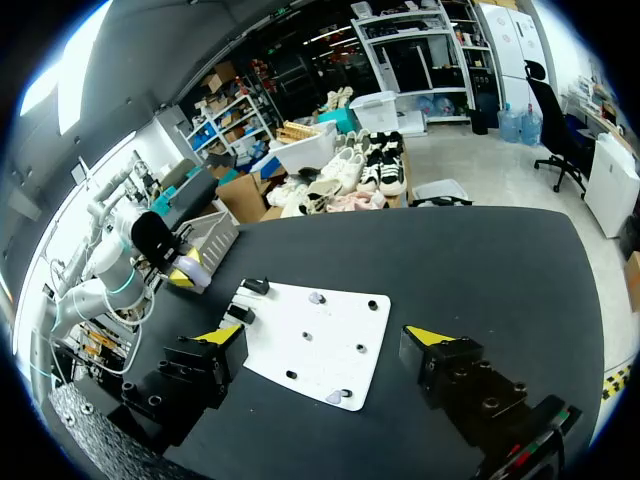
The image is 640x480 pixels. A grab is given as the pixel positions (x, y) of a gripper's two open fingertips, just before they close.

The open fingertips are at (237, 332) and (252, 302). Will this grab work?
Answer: Yes

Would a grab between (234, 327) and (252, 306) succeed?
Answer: Yes

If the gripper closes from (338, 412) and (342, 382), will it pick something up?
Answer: Yes

